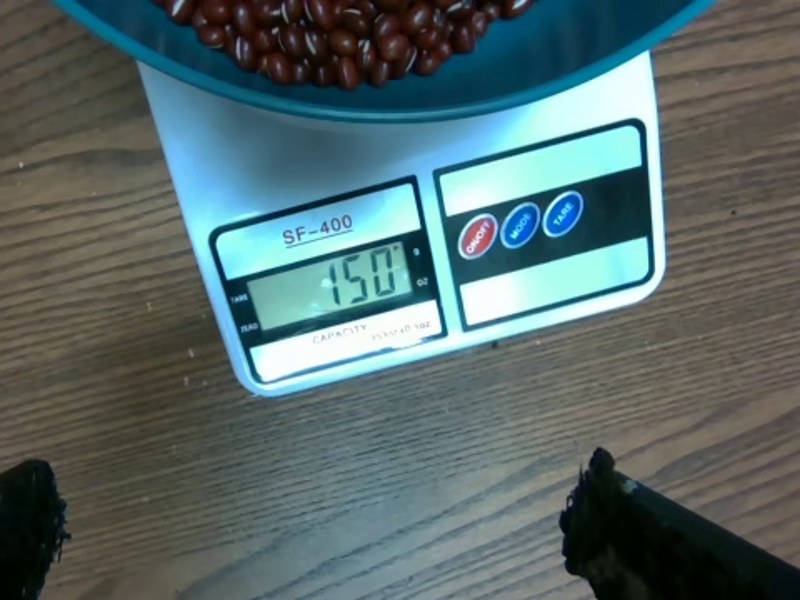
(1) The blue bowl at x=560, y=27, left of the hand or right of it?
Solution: Going by the photo, right.
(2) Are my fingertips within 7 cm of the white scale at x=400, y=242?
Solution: No
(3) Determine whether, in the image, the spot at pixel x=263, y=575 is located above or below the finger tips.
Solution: In the image, the spot at pixel x=263, y=575 is below the finger tips.
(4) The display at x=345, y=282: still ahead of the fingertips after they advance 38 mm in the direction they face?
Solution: Yes
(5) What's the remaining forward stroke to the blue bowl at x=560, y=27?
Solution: That'd be 6.5 cm.
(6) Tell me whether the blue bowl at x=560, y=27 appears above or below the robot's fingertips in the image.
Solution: The blue bowl at x=560, y=27 appears above the robot's fingertips in the image.
